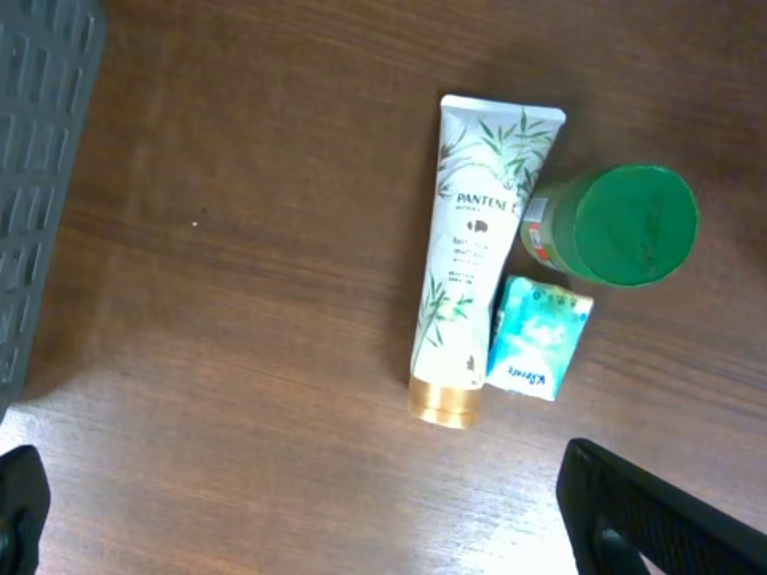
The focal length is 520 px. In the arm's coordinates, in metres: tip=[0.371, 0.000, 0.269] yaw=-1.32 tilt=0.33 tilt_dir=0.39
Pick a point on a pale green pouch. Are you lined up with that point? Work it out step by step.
Pale green pouch: pixel (545, 312)
Going straight down, the gripper lands at: (323, 284)
Gap right in the image ≈ 0.144 m
Gap up in the image ≈ -0.012 m
Image right, in the arm's axes = (cos(yaw), sin(yaw)) = (cos(-1.32), sin(-1.32)) = (0.248, -0.969)
Image up, in the arm's axes = (-sin(yaw), cos(yaw)) = (0.969, 0.248)
Move = gap right · image right + gap up · image up = 0.144 · (0.248, -0.969) + (-0.012) · (0.969, 0.248) = (0.024, -0.143) m
New position = tip + move = (0.371, 0.000) + (0.024, -0.143) = (0.395, -0.143) m
Distance to move = √(0.024² + (-0.143)²) = 0.145 m
Lined up (within 0.02 m)? 0.145 ≥ 0.02, so no
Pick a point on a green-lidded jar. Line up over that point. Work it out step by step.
Green-lidded jar: pixel (609, 230)
Going straight down, the gripper lands at: (323, 284)
Gap right in the image ≈ 0.153 m
Gap up in the image ≈ 0.041 m
Image right, in the arm's axes = (cos(yaw), sin(yaw)) = (cos(-1.32), sin(-1.32)) = (0.248, -0.969)
Image up, in the arm's axes = (-sin(yaw), cos(yaw)) = (0.969, 0.248)
Move = gap right · image right + gap up · image up = 0.153 · (0.248, -0.969) + 0.041 · (0.969, 0.248) = (0.078, -0.138) m
New position = tip + move = (0.371, 0.000) + (0.078, -0.138) = (0.449, -0.138) m
Distance to move = √(0.078² + (-0.138)²) = 0.159 m
Lined up before the move (within 0.02 m)? 0.159 ≥ 0.02, so no
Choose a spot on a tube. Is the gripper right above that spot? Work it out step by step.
Tube: pixel (499, 134)
Going straight down, the gripper lands at: (323, 284)
Gap right in the image ≈ 0.110 m
Gap up in the image ≈ 0.100 m
Image right, in the arm's axes = (cos(yaw), sin(yaw)) = (cos(-1.32), sin(-1.32)) = (0.248, -0.969)
Image up, in the arm's axes = (-sin(yaw), cos(yaw)) = (0.969, 0.248)
Move = gap right · image right + gap up · image up = 0.110 · (0.248, -0.969) + 0.100 · (0.969, 0.248) = (0.124, -0.082) m
New position = tip + move = (0.371, 0.000) + (0.124, -0.082) = (0.495, -0.082) m
Distance to move = √(0.124² + (-0.082)²) = 0.149 m
Lined up (within 0.02 m)? 0.149 ≥ 0.02, so no
